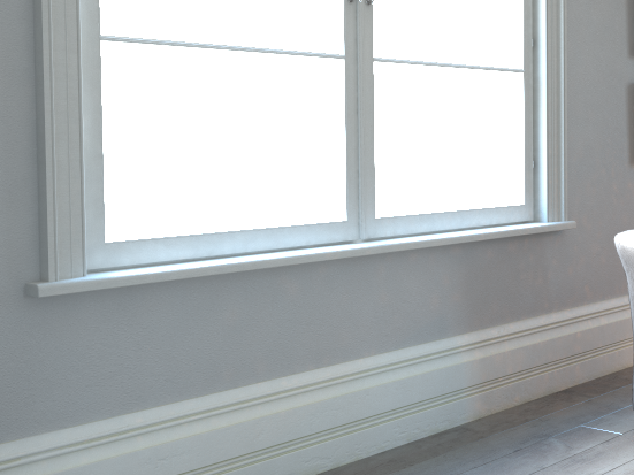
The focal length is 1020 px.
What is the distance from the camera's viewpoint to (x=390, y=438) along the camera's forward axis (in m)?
3.85

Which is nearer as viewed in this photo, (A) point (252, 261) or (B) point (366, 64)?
(A) point (252, 261)

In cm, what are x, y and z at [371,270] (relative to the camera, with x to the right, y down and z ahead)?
(20, 12, 379)

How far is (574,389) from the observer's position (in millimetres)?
4648

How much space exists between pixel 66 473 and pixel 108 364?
319 millimetres

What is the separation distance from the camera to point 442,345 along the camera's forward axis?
407 centimetres

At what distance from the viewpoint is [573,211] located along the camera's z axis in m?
4.72

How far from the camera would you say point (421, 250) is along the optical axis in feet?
13.0

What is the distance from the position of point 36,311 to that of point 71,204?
0.31 meters

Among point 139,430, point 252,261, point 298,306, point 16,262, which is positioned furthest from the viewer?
point 298,306

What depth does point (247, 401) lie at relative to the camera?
3389 millimetres

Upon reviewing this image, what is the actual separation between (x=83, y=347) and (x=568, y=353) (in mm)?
2487

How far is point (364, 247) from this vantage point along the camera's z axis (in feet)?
12.0

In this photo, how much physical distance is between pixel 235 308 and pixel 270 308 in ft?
0.50

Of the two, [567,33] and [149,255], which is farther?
[567,33]

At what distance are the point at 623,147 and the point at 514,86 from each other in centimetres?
78

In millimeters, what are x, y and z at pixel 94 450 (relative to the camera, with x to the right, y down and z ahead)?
(-625, 602, 3008)

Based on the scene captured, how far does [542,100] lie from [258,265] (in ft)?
5.98

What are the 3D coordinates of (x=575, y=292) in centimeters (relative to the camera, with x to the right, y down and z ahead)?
(123, 26, 476)

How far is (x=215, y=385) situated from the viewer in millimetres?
3321

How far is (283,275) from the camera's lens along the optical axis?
3.49m

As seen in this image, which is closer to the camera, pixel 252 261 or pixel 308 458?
pixel 252 261

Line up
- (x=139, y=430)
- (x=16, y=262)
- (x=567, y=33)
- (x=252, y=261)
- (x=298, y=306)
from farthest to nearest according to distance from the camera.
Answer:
(x=567, y=33) > (x=298, y=306) > (x=252, y=261) > (x=139, y=430) > (x=16, y=262)
